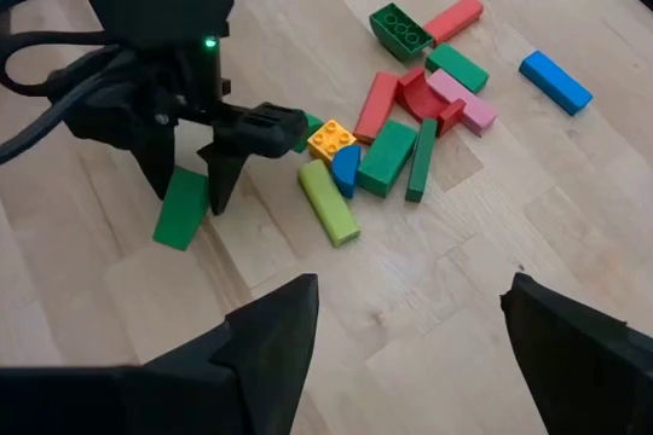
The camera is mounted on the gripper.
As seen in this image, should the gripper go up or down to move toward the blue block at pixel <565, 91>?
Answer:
up
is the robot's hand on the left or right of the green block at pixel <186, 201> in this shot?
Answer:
right
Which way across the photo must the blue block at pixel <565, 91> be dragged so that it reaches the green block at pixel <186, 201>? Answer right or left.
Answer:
left
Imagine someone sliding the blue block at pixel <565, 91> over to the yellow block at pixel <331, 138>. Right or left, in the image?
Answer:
left
